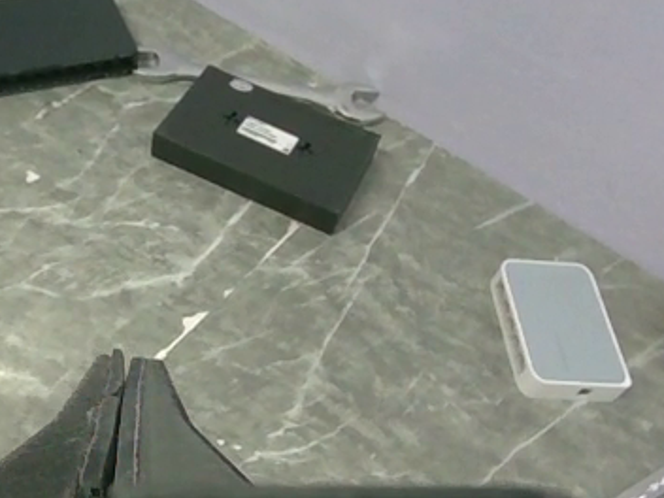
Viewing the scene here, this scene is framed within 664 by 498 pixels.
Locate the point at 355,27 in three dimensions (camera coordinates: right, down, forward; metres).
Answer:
(0.016, -0.189, 0.721)

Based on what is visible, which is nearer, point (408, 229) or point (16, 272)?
point (16, 272)

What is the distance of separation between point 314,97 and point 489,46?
0.151 metres

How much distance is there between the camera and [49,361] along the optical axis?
0.516 m

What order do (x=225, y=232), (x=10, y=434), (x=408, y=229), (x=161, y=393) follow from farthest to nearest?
(x=408, y=229)
(x=225, y=232)
(x=10, y=434)
(x=161, y=393)

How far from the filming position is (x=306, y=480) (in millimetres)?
514

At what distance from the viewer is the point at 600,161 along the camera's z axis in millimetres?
674

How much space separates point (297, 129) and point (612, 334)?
0.276 meters

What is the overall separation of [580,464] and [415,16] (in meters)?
0.359

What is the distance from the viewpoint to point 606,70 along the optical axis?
63.3cm

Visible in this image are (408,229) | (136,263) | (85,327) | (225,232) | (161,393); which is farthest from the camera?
(408,229)

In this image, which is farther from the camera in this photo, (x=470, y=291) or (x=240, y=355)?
(x=470, y=291)

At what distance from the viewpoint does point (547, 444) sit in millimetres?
574

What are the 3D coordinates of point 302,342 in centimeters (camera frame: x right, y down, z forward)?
(-2.2, 6.5, 57.5)

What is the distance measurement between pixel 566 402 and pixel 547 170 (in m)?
0.196

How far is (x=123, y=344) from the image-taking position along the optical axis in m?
0.539

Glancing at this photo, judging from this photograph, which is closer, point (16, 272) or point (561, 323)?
point (16, 272)

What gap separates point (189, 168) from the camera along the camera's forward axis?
2.121 feet

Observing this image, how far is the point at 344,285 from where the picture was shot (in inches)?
24.25

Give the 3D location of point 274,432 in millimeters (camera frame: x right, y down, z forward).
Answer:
(-38, 118, 528)

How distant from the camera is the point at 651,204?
2.202 ft

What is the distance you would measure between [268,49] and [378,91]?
110mm

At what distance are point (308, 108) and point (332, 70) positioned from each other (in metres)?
0.083
